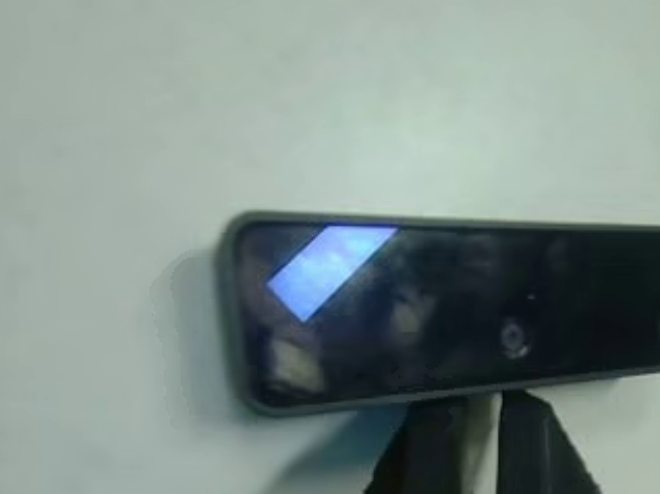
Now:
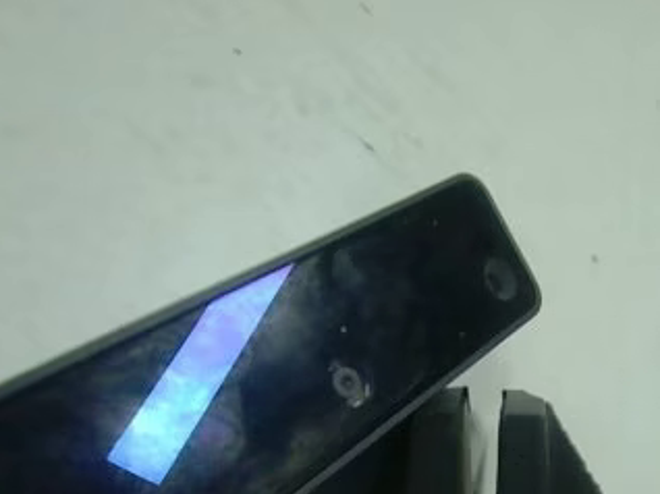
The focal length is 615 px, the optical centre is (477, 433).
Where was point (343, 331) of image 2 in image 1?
moved
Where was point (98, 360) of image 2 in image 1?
moved
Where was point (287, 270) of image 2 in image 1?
moved
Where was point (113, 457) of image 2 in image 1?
moved
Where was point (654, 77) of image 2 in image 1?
out of view
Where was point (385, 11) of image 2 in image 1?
out of view
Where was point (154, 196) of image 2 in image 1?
out of view
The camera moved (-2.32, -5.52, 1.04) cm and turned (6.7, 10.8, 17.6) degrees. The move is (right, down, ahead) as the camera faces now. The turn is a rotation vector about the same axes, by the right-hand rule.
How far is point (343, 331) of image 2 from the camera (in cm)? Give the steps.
Match in image 1: it moved, so can't triangulate
Estimated depth ≈ 9.3 cm
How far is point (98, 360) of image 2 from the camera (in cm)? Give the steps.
Match in image 1: it moved, so can't triangulate
Estimated depth ≈ 7.3 cm
